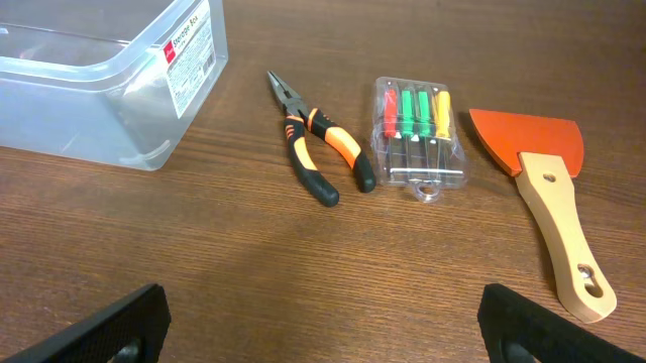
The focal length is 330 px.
What's the range from the camera to pixel (107, 186)?
About 24.9 centimeters.
How far does the camera sit from pixel (334, 81)?
About 34.0 centimeters.
Guess how far pixel (349, 255) is from the lens.
About 22.4 centimeters.
Give the depth of pixel (280, 232) relative to the camera.
About 23.2 centimeters.
Length of the straight line joining pixel (280, 232) and pixel (107, 186)?
About 13.9 centimeters.
